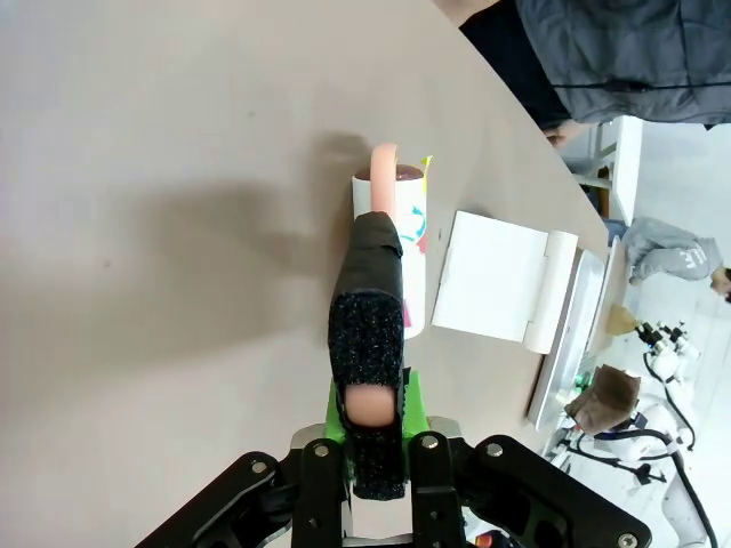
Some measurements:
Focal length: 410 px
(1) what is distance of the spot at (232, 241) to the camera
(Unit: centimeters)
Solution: 19.6cm or so.
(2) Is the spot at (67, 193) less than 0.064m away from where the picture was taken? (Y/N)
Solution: N
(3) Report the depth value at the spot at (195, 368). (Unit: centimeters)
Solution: About 19.7cm from the camera.
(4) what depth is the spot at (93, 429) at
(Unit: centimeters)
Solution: I'd say 15.8cm.
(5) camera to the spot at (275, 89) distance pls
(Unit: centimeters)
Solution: 18.8cm or so.
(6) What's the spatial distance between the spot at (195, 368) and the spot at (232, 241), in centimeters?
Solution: My estimate is 6.8cm.
